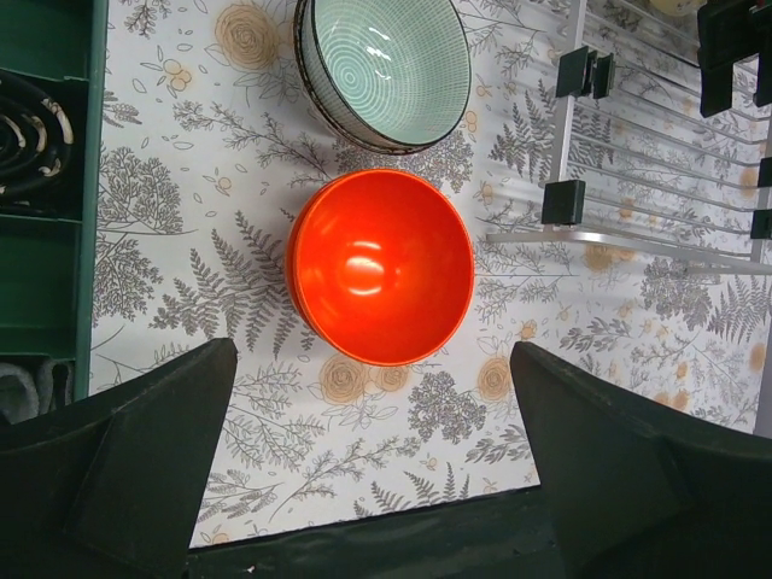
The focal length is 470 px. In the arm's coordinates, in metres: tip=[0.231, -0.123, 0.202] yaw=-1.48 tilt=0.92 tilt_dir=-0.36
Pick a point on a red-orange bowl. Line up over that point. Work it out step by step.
Red-orange bowl: pixel (381, 265)
Spot straight below the gripper: (236, 303)
Gap right in the image ≈ 0.088 m
Gap up in the image ≈ 0.024 m
Image right, in the arm's axes = (cos(yaw), sin(yaw)) = (cos(-1.48), sin(-1.48)) = (0.091, -0.996)
Image up, in the arm's axes = (-sin(yaw), cos(yaw)) = (0.996, 0.091)
Move = gap right × image right + gap up × image up = 0.088 × (0.091, -0.996) + 0.024 × (0.996, 0.091) = (0.032, -0.085) m
Goal = tip + move = (0.231, -0.123) + (0.032, -0.085) = (0.263, -0.208) m
Length of the move = √(0.032² + (-0.085)²) = 0.091 m
Lined up before the move (within 0.02 m)? 0.091 ≥ 0.02, so no
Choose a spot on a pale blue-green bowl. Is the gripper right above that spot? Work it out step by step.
Pale blue-green bowl: pixel (385, 65)
Spot straight below the gripper: (236, 303)
Gap right in the image ≈ 0.090 m
Gap up in the image ≈ 0.155 m
Image right, in the arm's axes = (cos(yaw), sin(yaw)) = (cos(-1.48), sin(-1.48)) = (0.091, -0.996)
Image up, in the arm's axes = (-sin(yaw), cos(yaw)) = (0.996, 0.091)
Move = gap right × image right + gap up × image up = 0.090 × (0.091, -0.996) + 0.155 × (0.996, 0.091) = (0.163, -0.076) m
Goal = tip + move = (0.231, -0.123) + (0.163, -0.076) = (0.394, -0.199) m
Length of the move = √(0.163² + (-0.076)²) = 0.180 m
Lined up (within 0.02 m)? 0.180 ≥ 0.02, so no
